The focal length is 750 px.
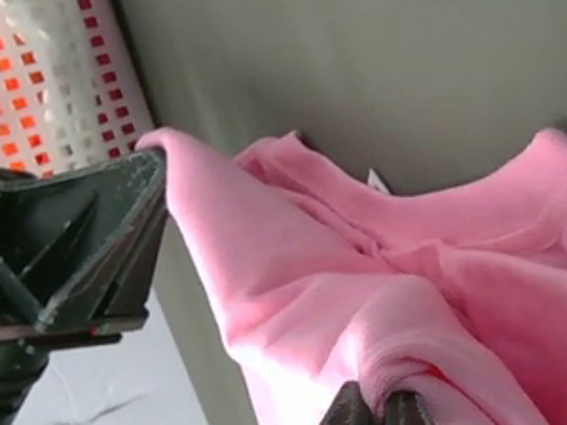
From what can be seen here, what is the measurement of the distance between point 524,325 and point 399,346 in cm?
4.9

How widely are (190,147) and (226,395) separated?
0.38 metres

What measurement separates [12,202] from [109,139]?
123 millimetres

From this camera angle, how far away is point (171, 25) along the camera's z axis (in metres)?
0.40

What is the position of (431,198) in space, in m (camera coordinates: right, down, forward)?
(0.043, -0.004, 0.214)

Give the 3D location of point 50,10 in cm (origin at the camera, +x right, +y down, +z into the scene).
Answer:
(-12.3, -10.7, 43.5)

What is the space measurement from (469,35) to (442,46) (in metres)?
0.01

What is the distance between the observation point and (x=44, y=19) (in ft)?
1.43

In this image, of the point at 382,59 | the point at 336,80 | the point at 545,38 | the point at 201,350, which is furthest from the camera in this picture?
the point at 201,350

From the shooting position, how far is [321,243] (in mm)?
232

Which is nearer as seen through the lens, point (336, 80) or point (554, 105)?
point (554, 105)

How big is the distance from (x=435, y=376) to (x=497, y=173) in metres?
0.07

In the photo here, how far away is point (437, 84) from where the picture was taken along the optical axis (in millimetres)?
209

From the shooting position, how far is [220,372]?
0.61m

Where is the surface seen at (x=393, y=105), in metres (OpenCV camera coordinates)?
(0.034, -0.033, 0.233)

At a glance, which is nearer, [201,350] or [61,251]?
[61,251]

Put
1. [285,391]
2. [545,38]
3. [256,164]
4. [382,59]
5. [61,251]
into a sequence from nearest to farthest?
[545,38] < [285,391] < [382,59] < [256,164] < [61,251]

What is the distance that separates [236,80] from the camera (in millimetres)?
344

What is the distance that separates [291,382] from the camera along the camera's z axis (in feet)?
0.59

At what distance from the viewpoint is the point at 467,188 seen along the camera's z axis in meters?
0.20

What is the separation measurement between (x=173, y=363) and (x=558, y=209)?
2.307 feet

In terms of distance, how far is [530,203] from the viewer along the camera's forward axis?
179 millimetres
